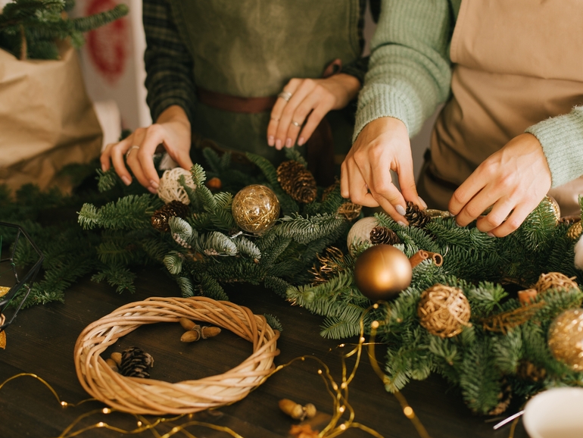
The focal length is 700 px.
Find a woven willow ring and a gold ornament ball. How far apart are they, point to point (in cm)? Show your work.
Woven willow ring: at (184, 389), depth ≈ 81.6 cm
Gold ornament ball: at (581, 339), depth ≈ 78.1 cm
Difference in the image plane ≈ 45.7 cm
Depth difference = 81.6 − 78.1 = 3.5 cm
Straight-line distance = √(difference in the image plane² + depth difference²) = √(45.7² + 3.5²) = 45.8 cm
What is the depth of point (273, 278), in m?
1.084
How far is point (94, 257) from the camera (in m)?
1.194
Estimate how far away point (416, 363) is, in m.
0.876
